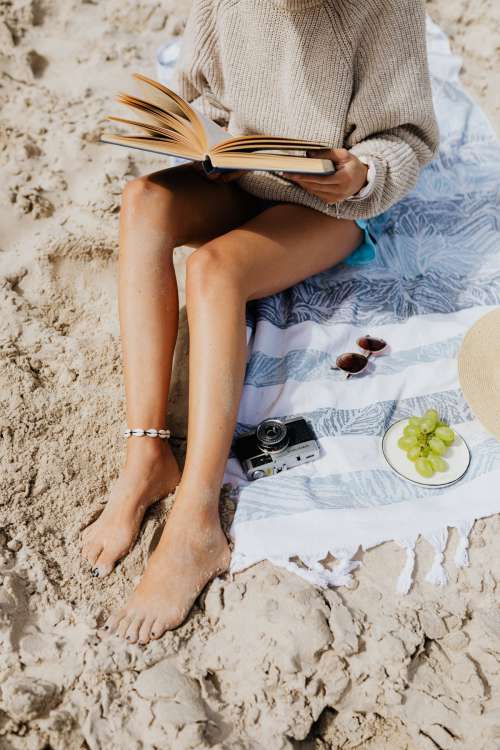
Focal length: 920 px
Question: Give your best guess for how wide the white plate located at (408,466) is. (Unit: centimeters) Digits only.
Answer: 12.6

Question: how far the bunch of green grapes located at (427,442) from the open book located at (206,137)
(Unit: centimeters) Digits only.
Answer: 52.3

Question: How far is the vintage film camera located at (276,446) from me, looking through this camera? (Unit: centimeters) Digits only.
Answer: 133.3

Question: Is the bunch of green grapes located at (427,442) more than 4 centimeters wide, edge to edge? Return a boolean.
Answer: true

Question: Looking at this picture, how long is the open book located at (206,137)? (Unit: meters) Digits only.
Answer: 0.299

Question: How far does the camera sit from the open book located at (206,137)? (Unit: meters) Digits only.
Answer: 1.199

